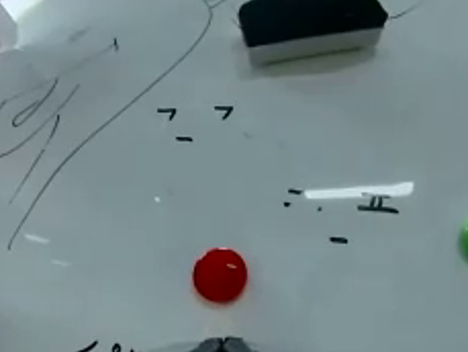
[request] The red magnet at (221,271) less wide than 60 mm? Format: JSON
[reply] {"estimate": true}
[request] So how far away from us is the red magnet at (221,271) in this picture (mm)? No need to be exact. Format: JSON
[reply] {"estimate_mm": 169}
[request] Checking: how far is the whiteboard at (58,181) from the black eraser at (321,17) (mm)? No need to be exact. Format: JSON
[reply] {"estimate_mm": 240}
